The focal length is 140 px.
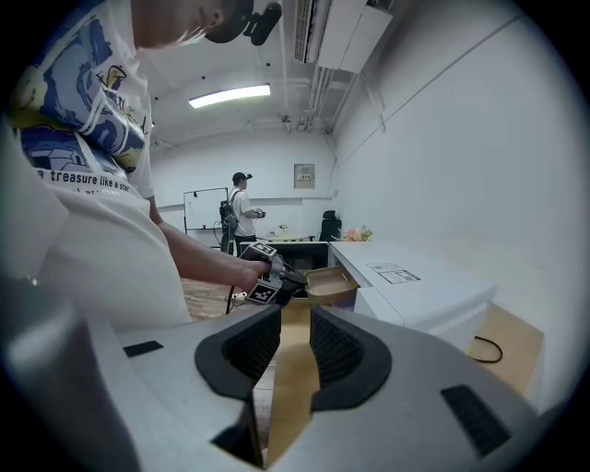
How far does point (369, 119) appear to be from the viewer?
1.359 m

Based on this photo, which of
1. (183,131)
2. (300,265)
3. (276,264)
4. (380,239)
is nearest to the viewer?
(276,264)

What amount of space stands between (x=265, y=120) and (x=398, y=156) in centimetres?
269.2

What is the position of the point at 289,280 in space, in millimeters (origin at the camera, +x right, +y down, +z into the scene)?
(-15, 121, 360)

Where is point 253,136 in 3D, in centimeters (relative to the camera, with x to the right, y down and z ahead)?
(-96.2, -228.4, 276.6)

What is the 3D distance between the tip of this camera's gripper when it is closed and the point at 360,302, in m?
0.121

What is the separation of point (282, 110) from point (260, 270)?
315.5 centimetres

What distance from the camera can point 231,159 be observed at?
2809 millimetres

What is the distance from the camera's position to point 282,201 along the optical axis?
119.23 inches

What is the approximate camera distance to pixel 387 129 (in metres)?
1.083

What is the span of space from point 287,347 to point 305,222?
286.3cm

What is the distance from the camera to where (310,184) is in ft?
9.838

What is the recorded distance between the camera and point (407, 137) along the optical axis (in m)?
0.861

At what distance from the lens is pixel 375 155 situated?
1387mm

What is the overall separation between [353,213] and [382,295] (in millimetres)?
2222

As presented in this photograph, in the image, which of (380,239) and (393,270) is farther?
(380,239)

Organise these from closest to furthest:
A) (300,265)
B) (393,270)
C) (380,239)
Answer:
(393,270) < (300,265) < (380,239)

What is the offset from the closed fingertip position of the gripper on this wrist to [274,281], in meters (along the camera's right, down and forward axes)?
(-0.039, 0.047, 0.183)

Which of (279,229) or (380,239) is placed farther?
(279,229)

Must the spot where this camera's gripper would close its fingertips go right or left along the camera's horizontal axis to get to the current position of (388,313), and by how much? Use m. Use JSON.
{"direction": "right", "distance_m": 0.107}

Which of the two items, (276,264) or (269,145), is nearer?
(276,264)

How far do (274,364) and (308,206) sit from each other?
9.776 feet

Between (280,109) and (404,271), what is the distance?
3.218m

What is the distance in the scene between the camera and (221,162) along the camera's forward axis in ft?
9.188

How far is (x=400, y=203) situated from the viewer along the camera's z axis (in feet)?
3.558

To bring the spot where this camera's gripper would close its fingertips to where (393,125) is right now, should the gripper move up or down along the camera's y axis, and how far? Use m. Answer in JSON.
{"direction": "up", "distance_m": 1.129}

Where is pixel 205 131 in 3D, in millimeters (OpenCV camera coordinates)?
(-2099, -2419, 2451)
